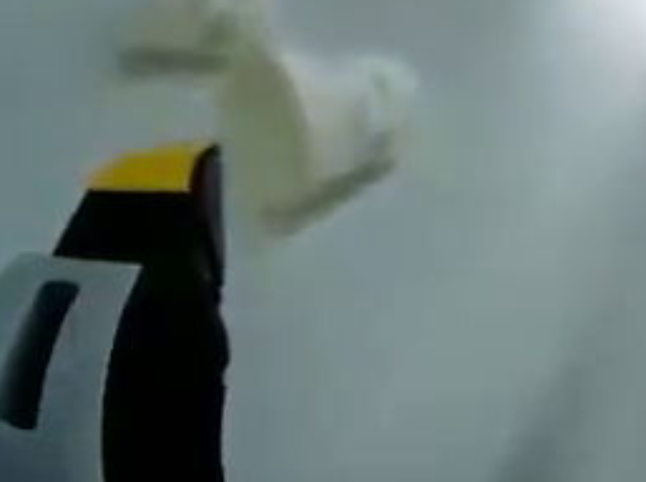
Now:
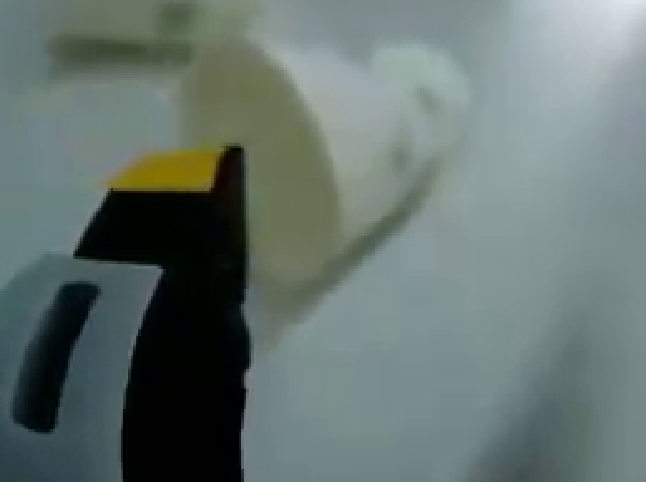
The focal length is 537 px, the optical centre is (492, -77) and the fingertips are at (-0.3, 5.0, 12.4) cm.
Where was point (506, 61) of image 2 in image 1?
[516, 82]
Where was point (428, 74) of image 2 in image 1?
[395, 78]
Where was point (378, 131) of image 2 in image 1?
[348, 130]
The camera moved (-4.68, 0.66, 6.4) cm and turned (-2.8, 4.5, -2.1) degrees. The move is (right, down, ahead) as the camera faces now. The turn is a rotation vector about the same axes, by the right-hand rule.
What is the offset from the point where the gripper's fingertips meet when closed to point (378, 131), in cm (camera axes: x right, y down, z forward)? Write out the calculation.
In image 1: (348, 130)
Lens distortion: too large to triangulate
Estimated depth ≈ 13.1 cm
Right of the camera ≈ -3.0 cm
Down from the camera ≈ 5.5 cm
Offset = (right, down, depth) − fingertips = (-3.0, 5.5, 13.1) − (-0.3, 5.0, 12.4) = (-2.7, 0.5, 0.7) cm
Between the fingers? maybe
